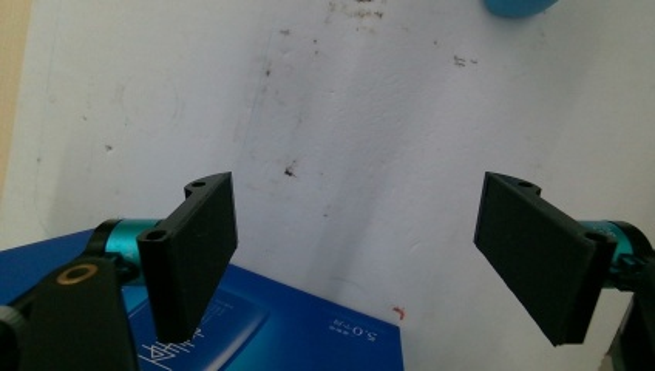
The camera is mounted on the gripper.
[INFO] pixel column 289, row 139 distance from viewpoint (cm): 25
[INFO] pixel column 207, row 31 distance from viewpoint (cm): 25
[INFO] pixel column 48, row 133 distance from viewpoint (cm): 28
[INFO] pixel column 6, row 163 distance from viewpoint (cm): 29
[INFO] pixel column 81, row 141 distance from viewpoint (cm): 28
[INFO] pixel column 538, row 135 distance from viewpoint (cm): 23
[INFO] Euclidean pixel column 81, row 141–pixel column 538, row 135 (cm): 36
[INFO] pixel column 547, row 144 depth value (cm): 23
